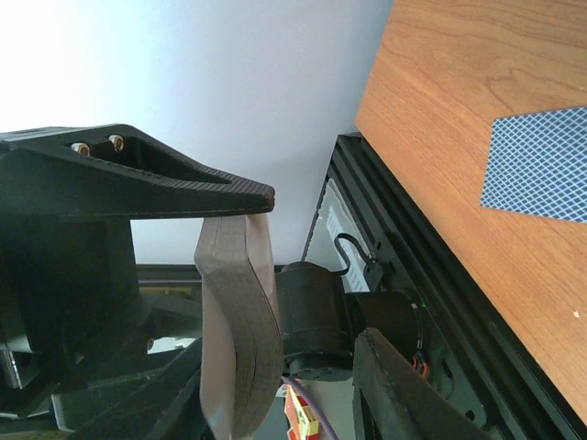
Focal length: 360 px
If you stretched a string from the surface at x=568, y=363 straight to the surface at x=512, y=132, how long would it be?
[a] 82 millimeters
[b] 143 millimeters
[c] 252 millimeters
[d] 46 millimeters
[b]
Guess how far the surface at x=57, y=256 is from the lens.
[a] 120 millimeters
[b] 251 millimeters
[a]
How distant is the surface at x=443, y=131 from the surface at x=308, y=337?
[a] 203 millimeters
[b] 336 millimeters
[a]
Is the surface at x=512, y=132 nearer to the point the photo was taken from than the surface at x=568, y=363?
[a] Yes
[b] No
[b]
